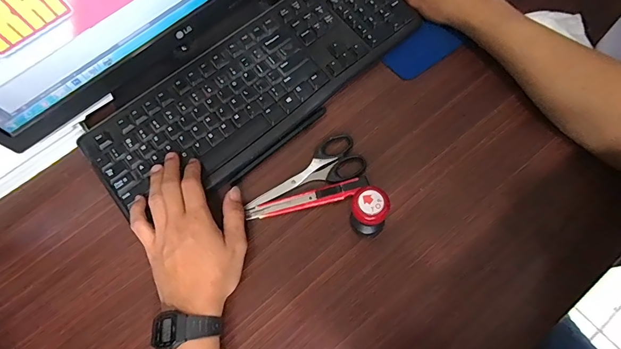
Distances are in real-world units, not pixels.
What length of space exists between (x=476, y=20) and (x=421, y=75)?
8.7 centimetres

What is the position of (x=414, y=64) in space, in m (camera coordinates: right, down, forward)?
(0.135, -0.141, 0.463)

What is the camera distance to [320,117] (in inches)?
17.41

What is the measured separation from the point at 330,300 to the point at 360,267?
46 mm

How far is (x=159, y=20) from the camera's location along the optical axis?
0.388 meters

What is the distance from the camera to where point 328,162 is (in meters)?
0.422

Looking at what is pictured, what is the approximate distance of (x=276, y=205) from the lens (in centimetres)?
41.1

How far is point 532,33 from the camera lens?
409mm

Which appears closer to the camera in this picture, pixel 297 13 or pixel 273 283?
pixel 273 283

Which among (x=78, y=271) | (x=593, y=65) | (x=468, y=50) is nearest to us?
(x=593, y=65)

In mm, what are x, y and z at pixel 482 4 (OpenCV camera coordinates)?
(208, -205, 435)

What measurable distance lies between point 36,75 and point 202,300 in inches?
10.59

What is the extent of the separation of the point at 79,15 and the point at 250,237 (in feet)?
0.890

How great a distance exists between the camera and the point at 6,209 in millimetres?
447

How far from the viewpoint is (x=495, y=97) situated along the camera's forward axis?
443mm

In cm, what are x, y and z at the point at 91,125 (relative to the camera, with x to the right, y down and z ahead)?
(-29.0, -6.5, 47.6)

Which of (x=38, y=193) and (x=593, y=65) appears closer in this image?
(x=593, y=65)

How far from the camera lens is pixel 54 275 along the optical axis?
0.414 meters

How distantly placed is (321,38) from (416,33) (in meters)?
0.127

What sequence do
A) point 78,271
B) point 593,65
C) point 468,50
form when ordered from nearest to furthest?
point 593,65
point 78,271
point 468,50

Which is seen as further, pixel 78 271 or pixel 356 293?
pixel 78 271

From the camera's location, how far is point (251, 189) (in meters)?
0.421

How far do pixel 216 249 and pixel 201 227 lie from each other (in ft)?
0.086
